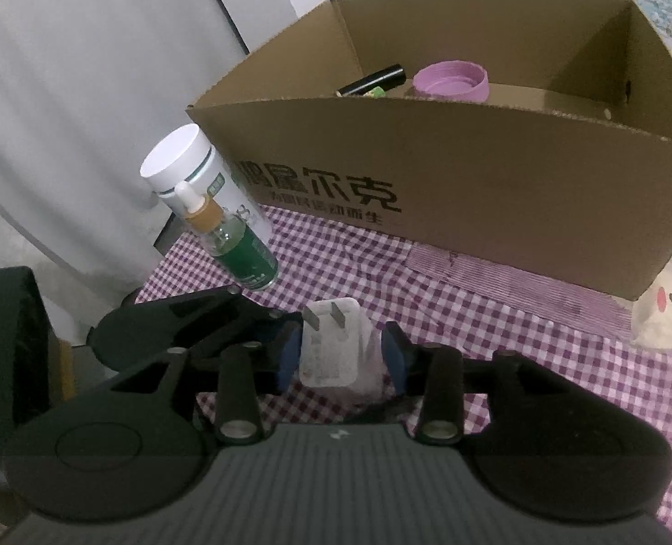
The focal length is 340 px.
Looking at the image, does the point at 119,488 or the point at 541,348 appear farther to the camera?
the point at 541,348

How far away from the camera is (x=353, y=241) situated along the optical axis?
25.4 cm

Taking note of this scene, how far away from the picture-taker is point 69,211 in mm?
823

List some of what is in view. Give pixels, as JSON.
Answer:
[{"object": "box", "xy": [472, 189]}, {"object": "plug", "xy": [335, 351]}]

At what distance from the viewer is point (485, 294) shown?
0.644 feet

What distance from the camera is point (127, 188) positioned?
968 mm

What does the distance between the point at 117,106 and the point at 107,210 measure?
0.342m

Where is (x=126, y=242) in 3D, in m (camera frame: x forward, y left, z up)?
(1.037, 0.735, 0.096)

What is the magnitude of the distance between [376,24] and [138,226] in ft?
3.526

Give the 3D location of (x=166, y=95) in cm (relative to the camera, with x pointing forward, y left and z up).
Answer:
(92.8, 56.9, 58.0)

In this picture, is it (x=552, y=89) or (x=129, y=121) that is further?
(x=129, y=121)

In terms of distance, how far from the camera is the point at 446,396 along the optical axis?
2.78 inches

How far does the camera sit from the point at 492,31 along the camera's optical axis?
8.92 inches

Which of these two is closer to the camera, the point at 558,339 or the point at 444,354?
the point at 444,354

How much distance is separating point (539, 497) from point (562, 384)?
0.037 metres

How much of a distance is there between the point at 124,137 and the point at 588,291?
1188 mm

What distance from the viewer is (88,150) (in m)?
0.803

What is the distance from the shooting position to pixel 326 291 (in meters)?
0.239
